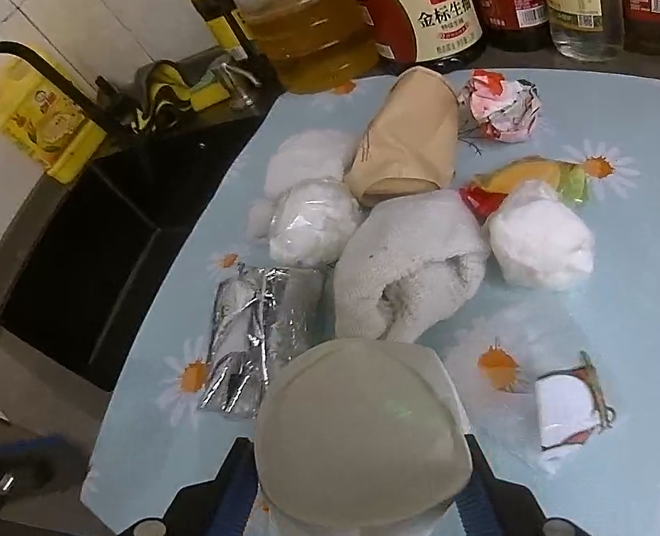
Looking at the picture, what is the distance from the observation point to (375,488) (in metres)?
0.096

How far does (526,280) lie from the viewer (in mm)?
178

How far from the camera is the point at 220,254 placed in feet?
1.081

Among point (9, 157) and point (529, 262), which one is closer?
point (529, 262)

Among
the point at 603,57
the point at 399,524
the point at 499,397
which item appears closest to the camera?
the point at 399,524

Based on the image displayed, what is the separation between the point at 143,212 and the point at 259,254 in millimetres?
509

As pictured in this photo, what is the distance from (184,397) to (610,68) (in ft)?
1.342

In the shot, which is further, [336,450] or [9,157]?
[9,157]

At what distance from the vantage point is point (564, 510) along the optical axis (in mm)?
143

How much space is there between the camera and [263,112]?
1.434 feet

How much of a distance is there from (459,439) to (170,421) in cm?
22.0

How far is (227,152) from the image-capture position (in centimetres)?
50.8

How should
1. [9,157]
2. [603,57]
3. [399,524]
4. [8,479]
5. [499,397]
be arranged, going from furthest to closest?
[9,157]
[603,57]
[499,397]
[8,479]
[399,524]

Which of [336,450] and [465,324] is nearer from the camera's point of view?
[336,450]

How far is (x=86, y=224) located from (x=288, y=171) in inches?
21.00

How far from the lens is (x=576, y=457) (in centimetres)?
15.4

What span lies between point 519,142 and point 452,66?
0.391 ft

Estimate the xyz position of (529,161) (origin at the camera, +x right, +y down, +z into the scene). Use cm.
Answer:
(11.3, -6.5, 23.1)

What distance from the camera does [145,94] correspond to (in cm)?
53.3

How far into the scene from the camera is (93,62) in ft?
2.069

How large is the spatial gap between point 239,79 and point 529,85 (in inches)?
12.26

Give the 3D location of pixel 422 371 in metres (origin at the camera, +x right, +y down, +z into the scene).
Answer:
(0.024, 0.026, 0.108)

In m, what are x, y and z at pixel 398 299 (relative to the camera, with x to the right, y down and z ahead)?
(0.031, 0.014, 0.200)
